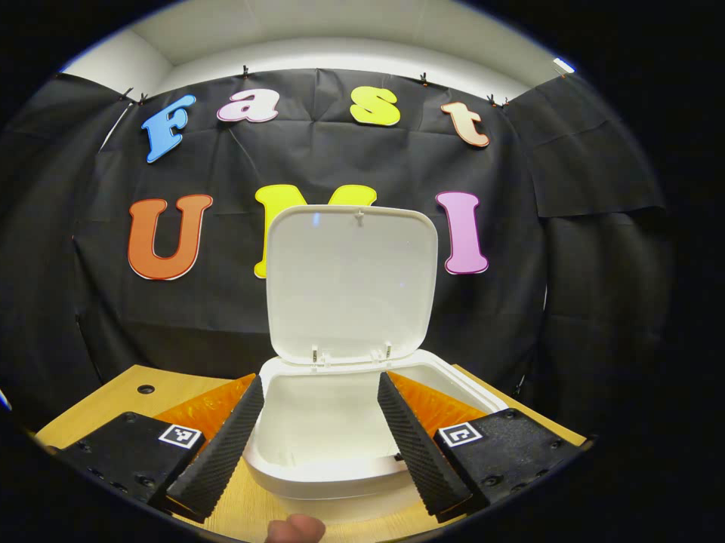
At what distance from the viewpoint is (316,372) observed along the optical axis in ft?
0.753

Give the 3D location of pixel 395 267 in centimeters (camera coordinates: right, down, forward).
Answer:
(3.4, -0.5, 24.4)

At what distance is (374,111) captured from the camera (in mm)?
675

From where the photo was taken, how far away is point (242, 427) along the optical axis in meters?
0.082

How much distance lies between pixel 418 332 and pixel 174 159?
837mm

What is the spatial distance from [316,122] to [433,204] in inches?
18.71

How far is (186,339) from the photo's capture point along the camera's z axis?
0.513 metres

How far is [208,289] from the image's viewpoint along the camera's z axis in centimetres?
54.0

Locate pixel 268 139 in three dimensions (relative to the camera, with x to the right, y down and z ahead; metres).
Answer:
(-0.265, -0.460, 0.590)

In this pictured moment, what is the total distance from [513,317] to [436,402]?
0.780m

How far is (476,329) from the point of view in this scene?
2.287ft

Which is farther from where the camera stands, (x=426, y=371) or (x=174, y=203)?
(x=174, y=203)

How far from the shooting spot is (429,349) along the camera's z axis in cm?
69.9

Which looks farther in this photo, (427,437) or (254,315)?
(254,315)

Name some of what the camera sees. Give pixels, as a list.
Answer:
- white bin (328,486)

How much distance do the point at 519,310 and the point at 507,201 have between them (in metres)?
0.418

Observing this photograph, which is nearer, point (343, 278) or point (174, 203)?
point (343, 278)

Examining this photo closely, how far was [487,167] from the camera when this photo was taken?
0.711 metres
